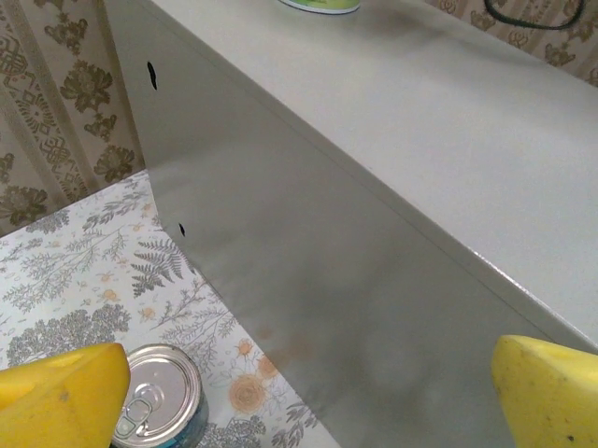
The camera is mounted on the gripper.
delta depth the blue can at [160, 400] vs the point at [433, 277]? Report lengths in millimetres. 143 millimeters
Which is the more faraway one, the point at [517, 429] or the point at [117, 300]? the point at [117, 300]
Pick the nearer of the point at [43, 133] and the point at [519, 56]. the point at [519, 56]
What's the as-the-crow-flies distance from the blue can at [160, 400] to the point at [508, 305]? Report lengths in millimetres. 290 millimeters
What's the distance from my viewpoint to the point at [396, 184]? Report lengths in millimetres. 165 millimeters
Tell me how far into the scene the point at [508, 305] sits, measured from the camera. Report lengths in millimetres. 144 millimeters
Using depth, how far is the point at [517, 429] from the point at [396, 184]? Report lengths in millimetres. 105 millimeters
